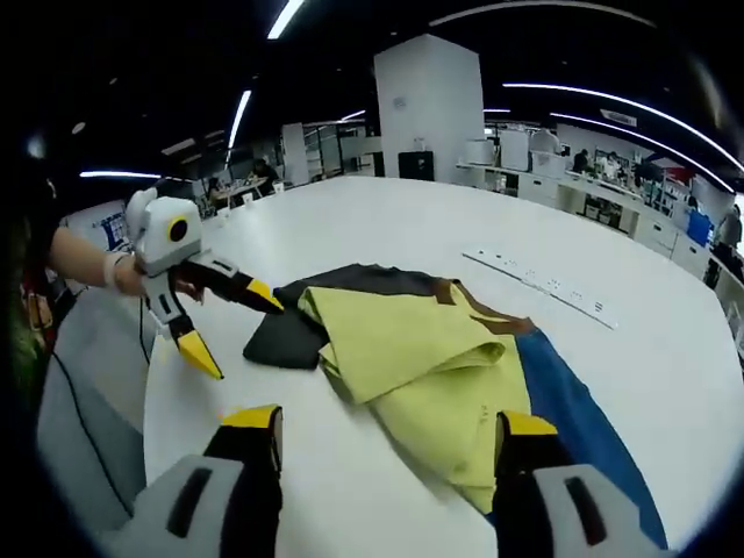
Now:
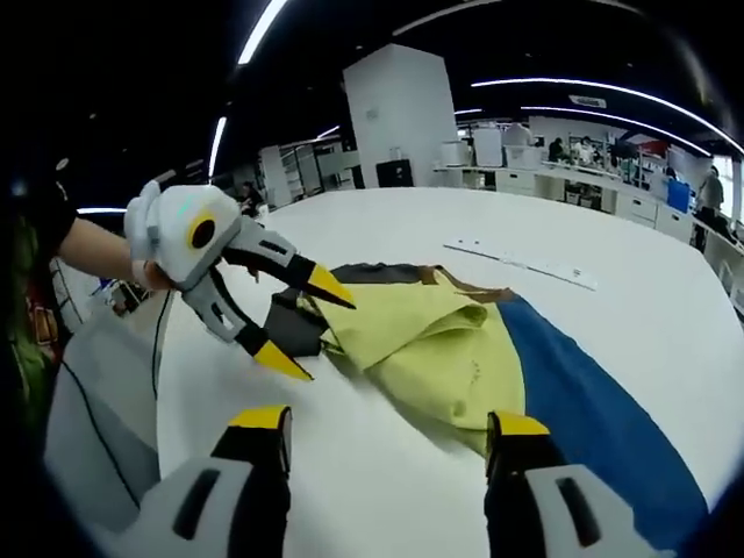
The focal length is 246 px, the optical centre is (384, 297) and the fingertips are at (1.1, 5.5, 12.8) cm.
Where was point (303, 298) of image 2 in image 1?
[305, 299]
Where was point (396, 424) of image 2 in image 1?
[395, 467]
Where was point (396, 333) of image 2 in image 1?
[403, 363]
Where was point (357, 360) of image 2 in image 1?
[354, 391]
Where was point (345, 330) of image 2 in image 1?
[345, 350]
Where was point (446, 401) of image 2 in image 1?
[449, 452]
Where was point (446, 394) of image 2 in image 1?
[450, 443]
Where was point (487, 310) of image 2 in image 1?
[505, 346]
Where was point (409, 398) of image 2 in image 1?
[410, 443]
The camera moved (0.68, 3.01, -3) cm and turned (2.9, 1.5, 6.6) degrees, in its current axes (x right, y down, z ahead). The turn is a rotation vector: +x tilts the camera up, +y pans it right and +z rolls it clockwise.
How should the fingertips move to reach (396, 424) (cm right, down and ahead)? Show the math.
Same point in image 1: (395, 467)
Lens distortion: too large to triangulate
Depth ≈ 17.6 cm
Right of the camera ≈ 1.0 cm
Down from the camera ≈ 10.1 cm
From the fingertips = (right, down, depth) − fingertips = (1.0, 10.1, 17.6) − (1.1, 5.5, 12.8) = (-0.1, 4.6, 4.8) cm
Would the fingertips close on that exact spot? no
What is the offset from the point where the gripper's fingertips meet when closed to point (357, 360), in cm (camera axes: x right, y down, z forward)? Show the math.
Same point in image 1: (354, 391)
Lens distortion: small
Corrected for the turn = (354, 391) rotated by (-2.9, -1.5, -6.6) degrees = (359, 409)
Disparity in y = 409 − 360 = 49 px
Pixels from centre = 409 − 297 = 112 px
Depth = (focal length × move down − pixels from centre × move ahead) ÷ disparity = (246 × 3.01 − 112 × (-3)) ÷ 49 = (740.46 − (-336)) ÷ 49 = 1076.46 ÷ 49 = 22.0 cm
Right of the camera ≈ -2.5 cm
Down from the camera ≈ 5.8 cm
From the fingertips = (right, down, depth) − fingertips = (-2.5, 5.8, 22.0) − (1.1, 5.5, 12.8) = (-3.6, 0.3, 9.2) cm
Would the fingertips close on that exact spot? no
